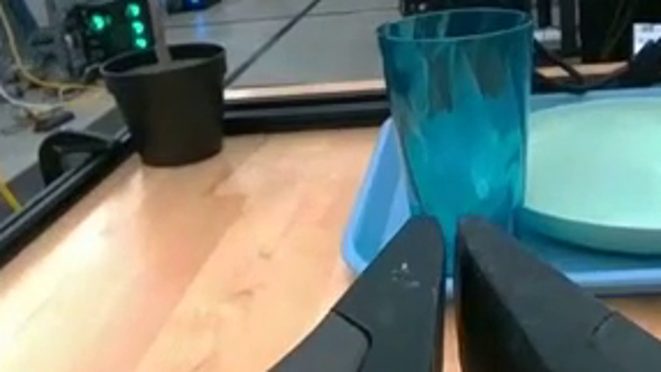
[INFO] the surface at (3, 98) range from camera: 460 cm
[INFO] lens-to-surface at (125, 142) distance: 76 cm
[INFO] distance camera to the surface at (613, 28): 102 cm
